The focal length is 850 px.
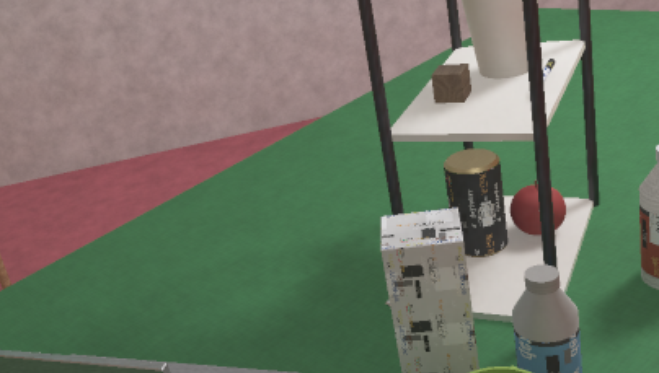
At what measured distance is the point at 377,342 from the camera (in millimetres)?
970

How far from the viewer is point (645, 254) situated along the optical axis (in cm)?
97.8

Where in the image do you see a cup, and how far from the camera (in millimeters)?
(496,21), 970 millimeters

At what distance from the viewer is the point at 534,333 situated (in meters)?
0.794

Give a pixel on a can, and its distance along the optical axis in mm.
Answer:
(478, 199), 1043 mm

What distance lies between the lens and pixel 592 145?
1.131 meters

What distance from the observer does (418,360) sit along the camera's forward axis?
0.809m

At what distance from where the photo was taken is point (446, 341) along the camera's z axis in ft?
2.616

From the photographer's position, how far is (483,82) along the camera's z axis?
1.007 m

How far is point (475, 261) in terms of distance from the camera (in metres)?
1.076
